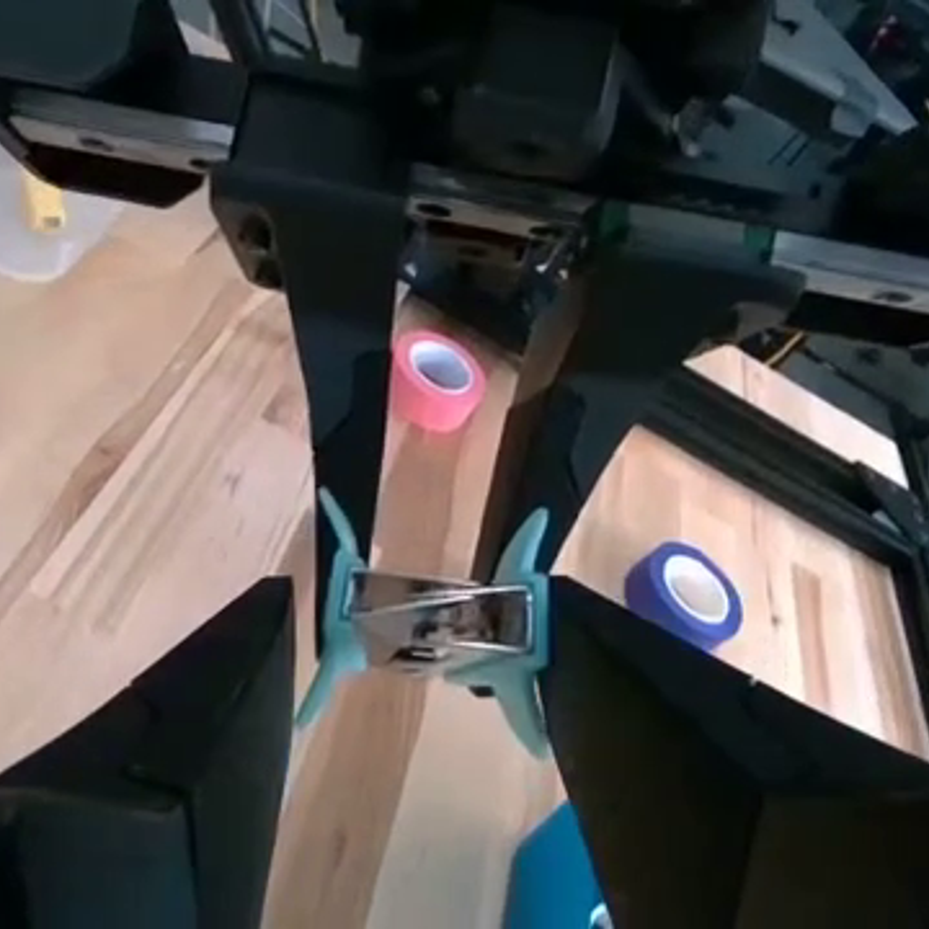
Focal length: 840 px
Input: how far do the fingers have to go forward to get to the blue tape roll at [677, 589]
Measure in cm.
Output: I'd say 31.9 centimeters.
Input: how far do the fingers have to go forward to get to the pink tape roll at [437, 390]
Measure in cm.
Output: I'd say 37.3 centimeters.
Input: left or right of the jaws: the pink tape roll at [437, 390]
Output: Right, as far as I can tell.
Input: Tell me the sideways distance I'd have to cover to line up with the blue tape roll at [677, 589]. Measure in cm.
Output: 17.2 centimeters right, approximately.
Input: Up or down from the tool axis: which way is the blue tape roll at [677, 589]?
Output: In gripper coordinates, the vertical direction toward the blue tape roll at [677, 589] is down.
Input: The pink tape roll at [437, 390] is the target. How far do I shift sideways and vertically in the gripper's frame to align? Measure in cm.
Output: Move the gripper 3.9 centimeters right and 7.2 centimeters down.
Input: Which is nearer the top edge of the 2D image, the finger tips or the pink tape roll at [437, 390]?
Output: The pink tape roll at [437, 390] is closer to the top edge than the finger tips.
